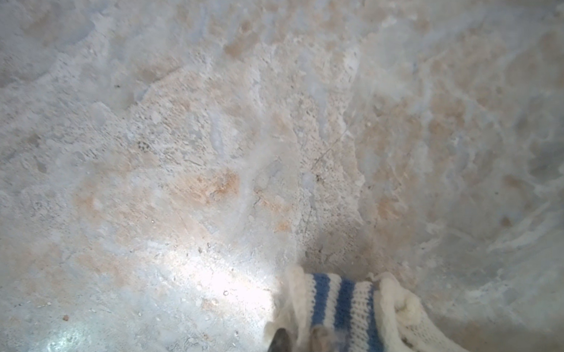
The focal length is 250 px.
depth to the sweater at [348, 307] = 10.0 centimetres
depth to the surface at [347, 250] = 11.8 centimetres
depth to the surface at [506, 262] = 10.8 centimetres
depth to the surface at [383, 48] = 11.1 centimetres
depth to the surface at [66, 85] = 13.4 centimetres
